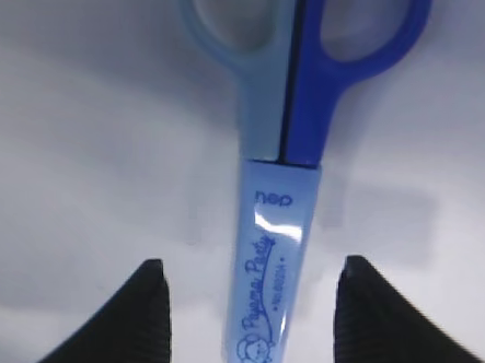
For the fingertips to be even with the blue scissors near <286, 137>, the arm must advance 0.6 in.
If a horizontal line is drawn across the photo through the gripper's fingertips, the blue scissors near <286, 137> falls above it.
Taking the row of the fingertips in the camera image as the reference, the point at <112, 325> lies below it.
